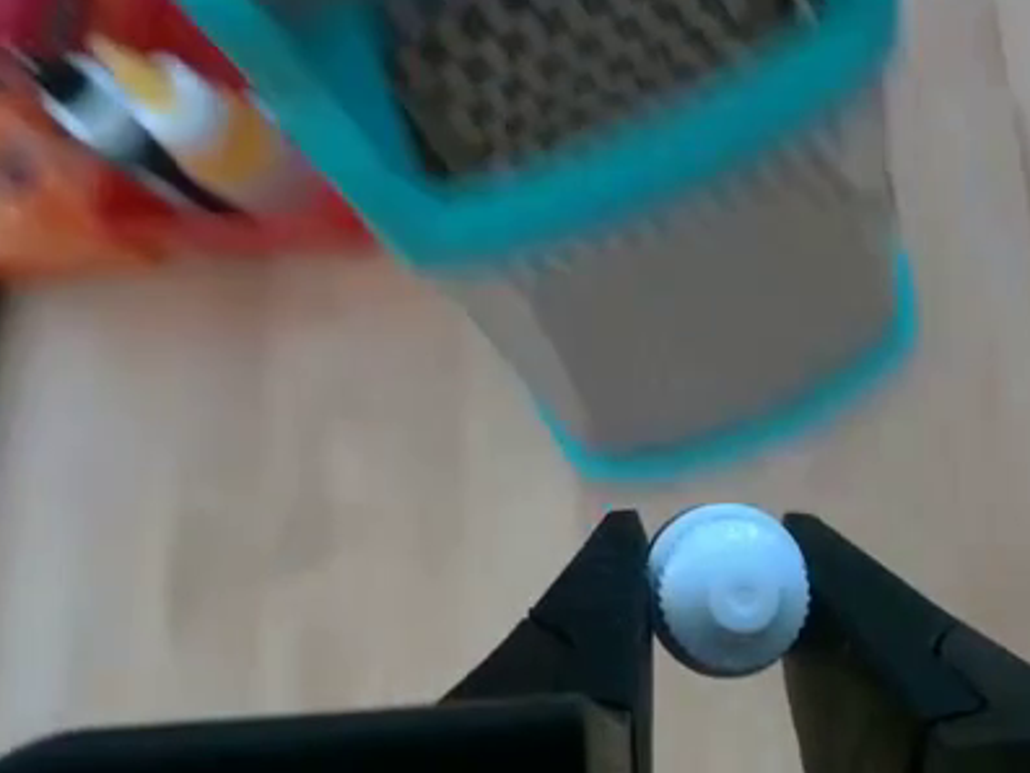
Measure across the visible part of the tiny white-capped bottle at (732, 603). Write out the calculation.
Actual size ≈ 1.8 cm
Edge pixels: (718, 503), (742, 675)
Apparent size = √((742 - 718)² + (675 - 503)²) = 174 px
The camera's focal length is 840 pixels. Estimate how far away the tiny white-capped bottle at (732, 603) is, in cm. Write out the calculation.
Depth = focal length × actual size / apparent size = 840 × 1.8 / 174 = 8.7 cm
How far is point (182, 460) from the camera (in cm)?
37.7
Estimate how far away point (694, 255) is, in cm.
19.0
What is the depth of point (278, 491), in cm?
36.3
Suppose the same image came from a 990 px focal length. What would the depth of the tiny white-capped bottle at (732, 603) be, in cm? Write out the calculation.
Depth = focal length × actual size / apparent size = 990 × 1.8 / 174 = 10.2 cm
